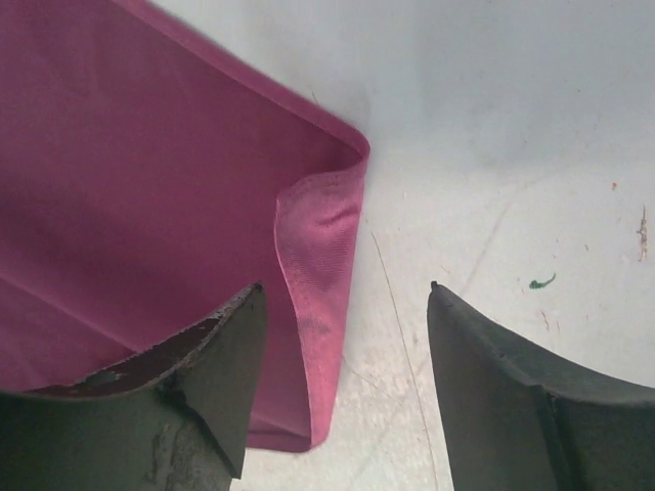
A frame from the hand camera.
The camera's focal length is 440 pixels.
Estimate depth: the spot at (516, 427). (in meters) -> That's 0.070 meters.
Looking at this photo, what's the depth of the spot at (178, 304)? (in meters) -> It's 0.239 meters away.
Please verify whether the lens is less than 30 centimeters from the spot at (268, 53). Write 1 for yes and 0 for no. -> 1
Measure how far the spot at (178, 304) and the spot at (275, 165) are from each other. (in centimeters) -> It comes to 9.3 centimeters.
